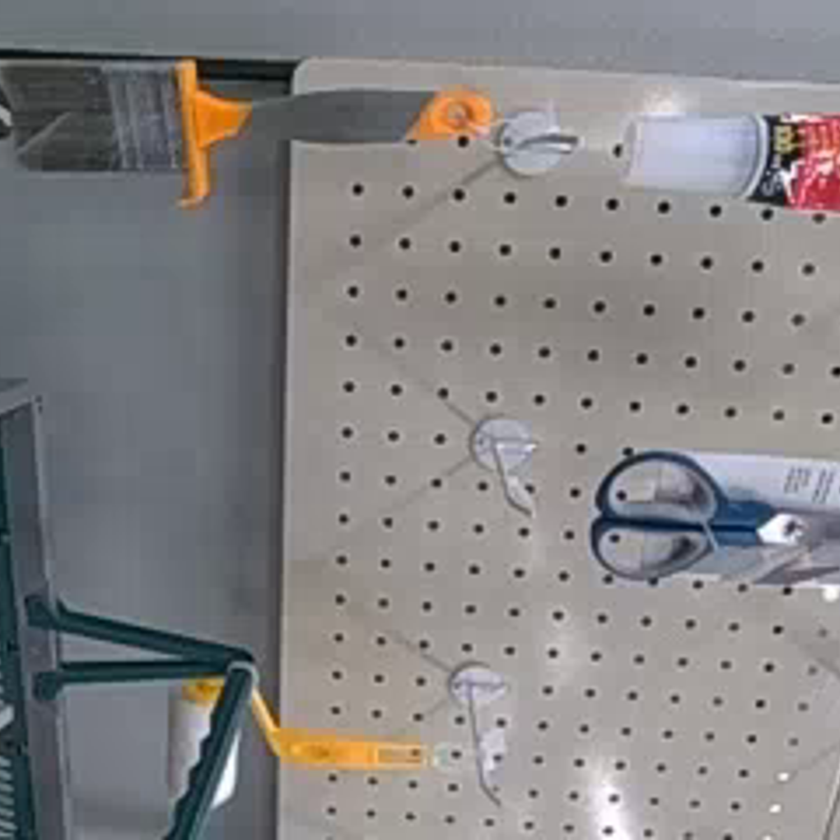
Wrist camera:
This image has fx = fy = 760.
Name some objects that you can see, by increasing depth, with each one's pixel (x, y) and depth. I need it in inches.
1. blue-handled scissors: [673, 537]; 15.6 in
2. pegboard hook: [533, 141]; 16.6 in
3. yellow paint roller: [190, 715]; 17.3 in
4. pegboard hook: [502, 446]; 18.4 in
5. pegboard hook: [474, 684]; 20.3 in

